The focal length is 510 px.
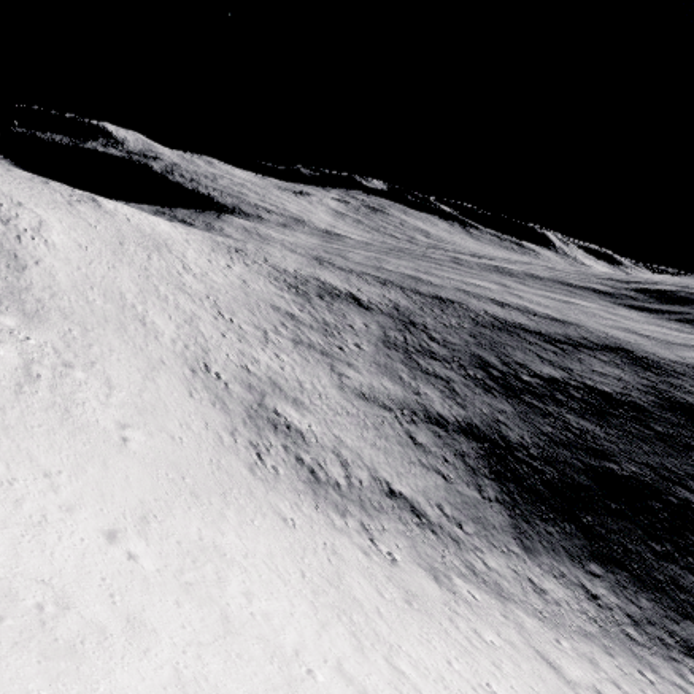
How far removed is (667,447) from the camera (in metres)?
51.3

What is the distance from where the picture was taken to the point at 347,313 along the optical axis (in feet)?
212

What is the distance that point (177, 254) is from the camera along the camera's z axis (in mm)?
54383

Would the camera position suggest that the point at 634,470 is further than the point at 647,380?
No

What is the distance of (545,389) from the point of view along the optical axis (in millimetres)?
59050

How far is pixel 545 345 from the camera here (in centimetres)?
7447

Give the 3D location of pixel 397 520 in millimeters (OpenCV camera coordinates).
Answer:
(3057, 10240, 32427)

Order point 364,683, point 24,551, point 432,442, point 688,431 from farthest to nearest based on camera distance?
point 688,431 → point 432,442 → point 364,683 → point 24,551

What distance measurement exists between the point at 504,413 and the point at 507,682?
3179 cm

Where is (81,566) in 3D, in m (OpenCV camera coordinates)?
(-7.13, 5.77, 14.37)

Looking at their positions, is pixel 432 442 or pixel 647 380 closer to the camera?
pixel 432 442

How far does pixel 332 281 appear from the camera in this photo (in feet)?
253

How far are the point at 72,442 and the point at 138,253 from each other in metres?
30.2

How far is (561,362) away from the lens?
68.7m

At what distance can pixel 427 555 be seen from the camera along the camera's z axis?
30720mm

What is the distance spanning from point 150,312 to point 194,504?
782 inches

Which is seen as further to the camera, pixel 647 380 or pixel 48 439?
pixel 647 380

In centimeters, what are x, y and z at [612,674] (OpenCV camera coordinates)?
(1234, 1500, 2605)

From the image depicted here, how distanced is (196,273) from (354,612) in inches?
1553

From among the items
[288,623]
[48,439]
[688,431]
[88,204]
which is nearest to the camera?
[288,623]

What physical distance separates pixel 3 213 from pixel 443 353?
46.2 meters

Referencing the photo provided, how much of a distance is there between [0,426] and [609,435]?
50626 mm

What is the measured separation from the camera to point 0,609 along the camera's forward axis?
11264mm
